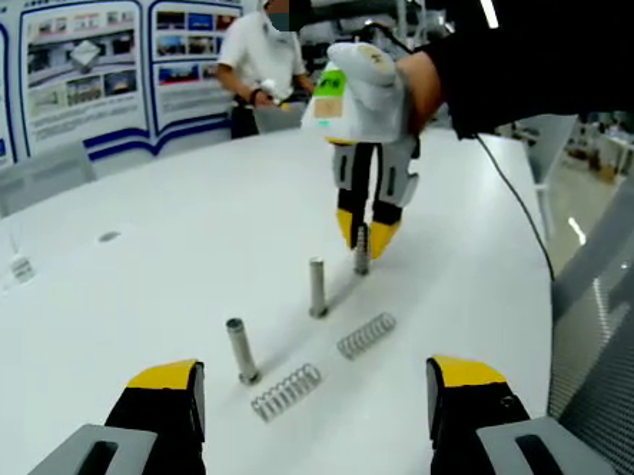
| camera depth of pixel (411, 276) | 31.9 cm |
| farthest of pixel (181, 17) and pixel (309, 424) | pixel (181, 17) |
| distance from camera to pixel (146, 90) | 177.0 cm |
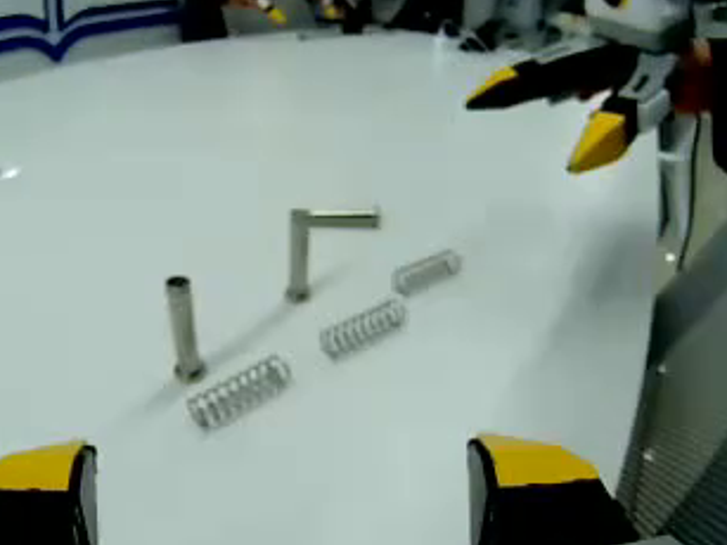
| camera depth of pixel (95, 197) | 39.9 cm |
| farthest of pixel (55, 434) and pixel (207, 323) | pixel (207, 323) |
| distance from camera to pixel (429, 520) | 19.3 cm |
